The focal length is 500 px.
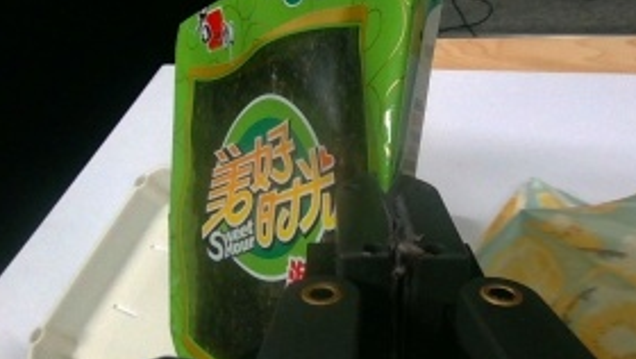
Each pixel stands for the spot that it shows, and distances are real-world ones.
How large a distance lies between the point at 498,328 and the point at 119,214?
461 millimetres

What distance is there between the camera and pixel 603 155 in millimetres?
339

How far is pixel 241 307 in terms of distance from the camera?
16.2cm

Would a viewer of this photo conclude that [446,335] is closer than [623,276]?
Yes

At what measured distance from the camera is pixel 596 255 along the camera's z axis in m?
0.198

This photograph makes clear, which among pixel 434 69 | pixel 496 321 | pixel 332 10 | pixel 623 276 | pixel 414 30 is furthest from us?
pixel 434 69

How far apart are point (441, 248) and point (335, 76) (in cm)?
5.9

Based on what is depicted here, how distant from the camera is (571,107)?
0.372m

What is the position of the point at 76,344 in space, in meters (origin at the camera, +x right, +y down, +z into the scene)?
(-0.215, 0.147, 0.439)

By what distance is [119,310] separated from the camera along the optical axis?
0.447 meters

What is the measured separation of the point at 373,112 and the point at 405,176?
0.015 m

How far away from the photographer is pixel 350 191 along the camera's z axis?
0.099 m

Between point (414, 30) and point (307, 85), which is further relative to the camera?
point (307, 85)

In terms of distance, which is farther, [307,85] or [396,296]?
[307,85]

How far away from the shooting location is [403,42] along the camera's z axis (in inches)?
3.85

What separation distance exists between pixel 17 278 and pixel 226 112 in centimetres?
48.9

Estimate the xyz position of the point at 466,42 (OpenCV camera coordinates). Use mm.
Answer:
(149, -138, 494)

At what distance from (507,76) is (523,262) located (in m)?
0.258

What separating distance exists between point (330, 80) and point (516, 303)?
0.075 meters

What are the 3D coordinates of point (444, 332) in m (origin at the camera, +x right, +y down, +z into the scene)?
(0.020, 0.024, 0.076)

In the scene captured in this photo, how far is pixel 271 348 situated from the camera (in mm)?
61

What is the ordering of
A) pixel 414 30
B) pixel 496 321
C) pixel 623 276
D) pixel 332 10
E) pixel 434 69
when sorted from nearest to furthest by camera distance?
1. pixel 496 321
2. pixel 414 30
3. pixel 332 10
4. pixel 623 276
5. pixel 434 69

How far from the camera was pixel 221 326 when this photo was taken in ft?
0.562
